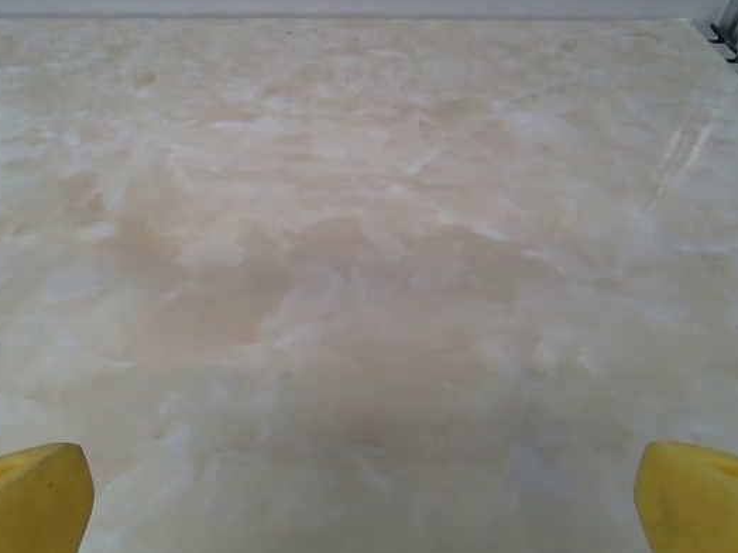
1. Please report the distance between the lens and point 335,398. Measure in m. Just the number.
0.195
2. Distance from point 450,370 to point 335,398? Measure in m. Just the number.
0.043
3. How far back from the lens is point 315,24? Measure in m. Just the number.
0.381
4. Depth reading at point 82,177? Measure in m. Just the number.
0.270
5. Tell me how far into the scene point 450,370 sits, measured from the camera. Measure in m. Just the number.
0.204
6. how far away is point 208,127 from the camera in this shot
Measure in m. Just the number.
0.299
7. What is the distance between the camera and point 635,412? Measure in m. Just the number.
0.195
